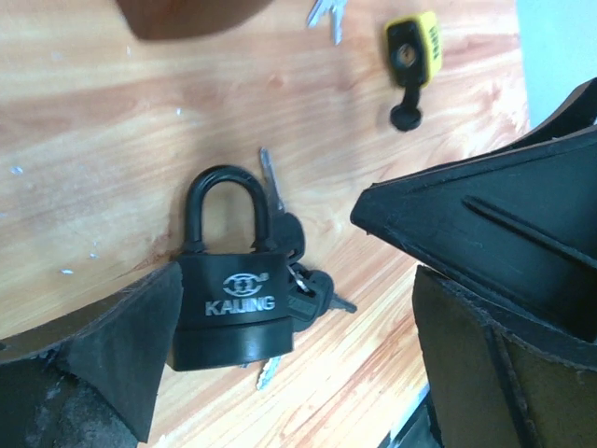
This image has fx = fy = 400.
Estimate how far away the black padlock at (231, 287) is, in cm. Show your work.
Actual span ~ 8.9 cm
Endpoints: (231, 165), (231, 365)
Span in the image = 365 - 165 = 200 px
Depth = focal length * actual span / span in the image = 400 * 8.9 / 200 = 17.8 cm
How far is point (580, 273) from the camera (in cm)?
11.9
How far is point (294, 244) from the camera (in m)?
0.219
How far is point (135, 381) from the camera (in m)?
0.106
